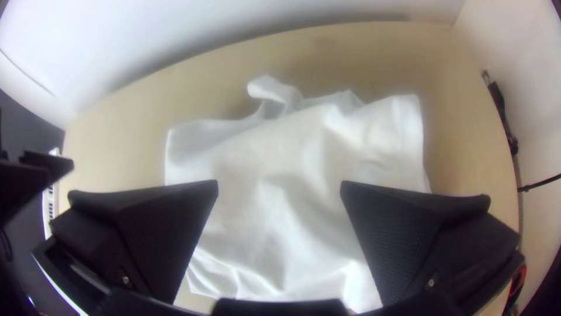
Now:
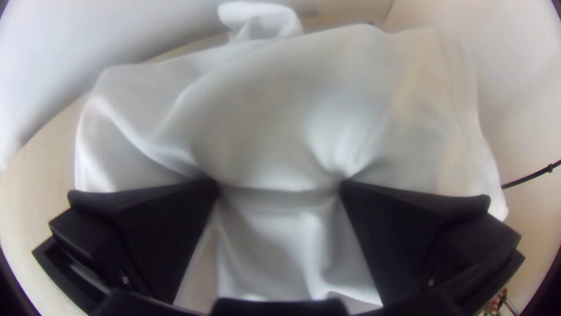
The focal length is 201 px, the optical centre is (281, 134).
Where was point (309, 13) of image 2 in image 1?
[403, 18]
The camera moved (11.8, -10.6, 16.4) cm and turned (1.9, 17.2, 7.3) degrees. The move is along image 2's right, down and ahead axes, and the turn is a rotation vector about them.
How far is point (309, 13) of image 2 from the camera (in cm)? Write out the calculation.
Match in image 1: (403, 18)
Lens distortion: too large to triangulate
Depth ~ 41.5 cm
